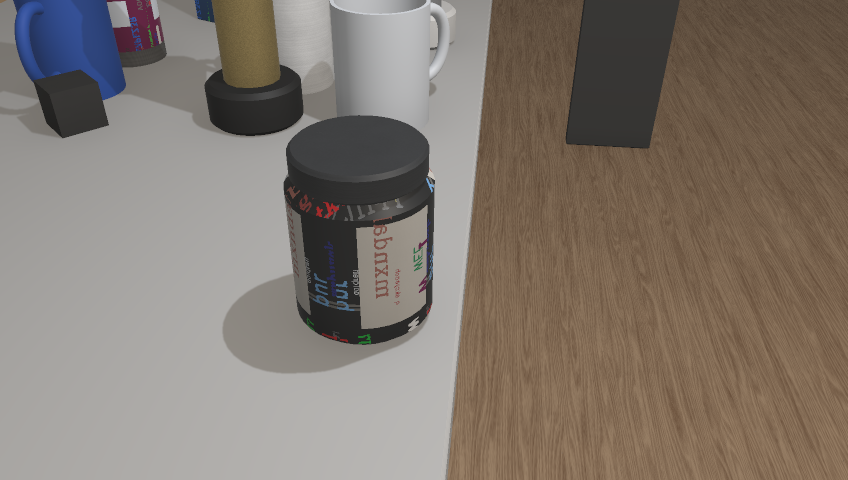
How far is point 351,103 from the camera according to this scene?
554 millimetres

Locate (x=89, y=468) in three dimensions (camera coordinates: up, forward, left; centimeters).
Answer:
(-9.6, 30.0, 14.1)

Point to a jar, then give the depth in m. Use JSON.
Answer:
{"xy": [361, 227], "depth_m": 0.318}

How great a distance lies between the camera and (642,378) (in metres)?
1.192

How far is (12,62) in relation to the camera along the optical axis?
2.267 feet

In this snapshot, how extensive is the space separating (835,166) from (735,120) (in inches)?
12.42

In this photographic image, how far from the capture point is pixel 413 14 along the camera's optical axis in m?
0.518

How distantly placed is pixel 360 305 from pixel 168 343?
104 millimetres

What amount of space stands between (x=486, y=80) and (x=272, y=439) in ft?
6.801

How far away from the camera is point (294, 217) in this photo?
1.089 feet

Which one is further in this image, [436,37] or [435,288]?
[436,37]

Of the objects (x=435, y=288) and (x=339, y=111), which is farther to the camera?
(x=339, y=111)

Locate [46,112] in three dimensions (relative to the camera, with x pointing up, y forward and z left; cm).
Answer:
(10.1, 56.4, 29.8)

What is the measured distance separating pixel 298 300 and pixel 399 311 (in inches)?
2.16

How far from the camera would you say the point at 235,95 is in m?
0.544

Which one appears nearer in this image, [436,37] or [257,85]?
[257,85]

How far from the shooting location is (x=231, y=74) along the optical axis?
1.808 feet

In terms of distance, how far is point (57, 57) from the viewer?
0.586m
